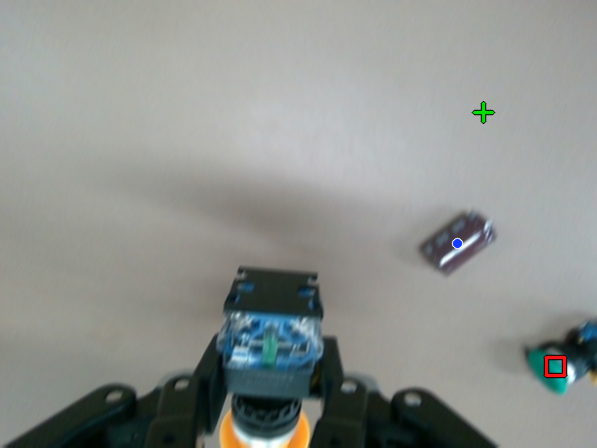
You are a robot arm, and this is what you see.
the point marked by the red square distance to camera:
304 millimeters
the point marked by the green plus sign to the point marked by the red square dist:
223 millimeters
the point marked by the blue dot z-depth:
288 millimeters
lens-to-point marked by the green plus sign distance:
295 millimeters
